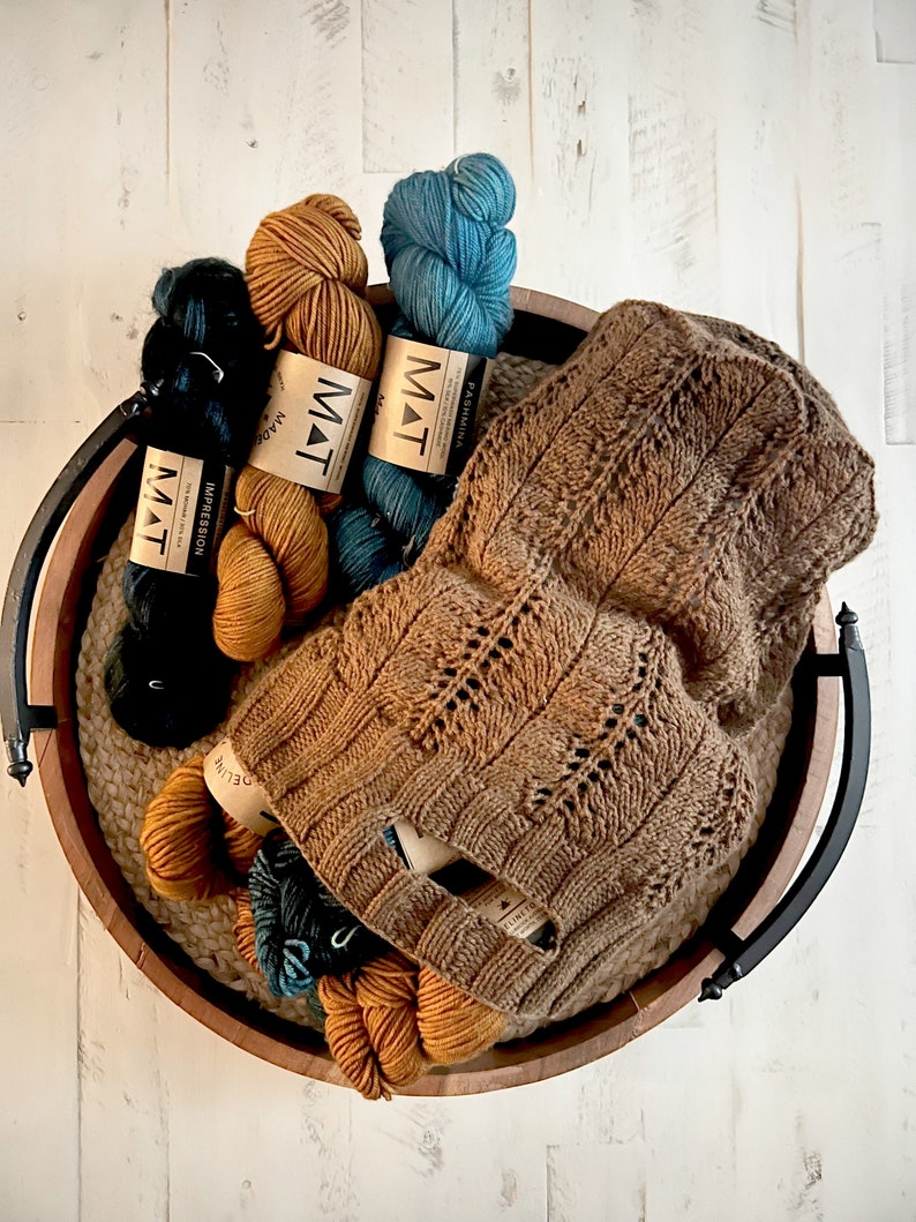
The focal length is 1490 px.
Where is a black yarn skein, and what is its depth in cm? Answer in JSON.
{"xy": [208, 428], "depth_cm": 75.6}
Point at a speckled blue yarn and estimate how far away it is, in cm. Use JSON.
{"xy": [435, 310], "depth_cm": 75.4}
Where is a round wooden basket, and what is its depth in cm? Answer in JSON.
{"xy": [292, 1040], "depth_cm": 83.5}
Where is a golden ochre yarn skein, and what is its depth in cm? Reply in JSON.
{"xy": [275, 505], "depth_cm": 76.2}
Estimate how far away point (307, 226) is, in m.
0.750
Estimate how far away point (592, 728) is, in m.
0.734
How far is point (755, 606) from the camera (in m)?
0.778
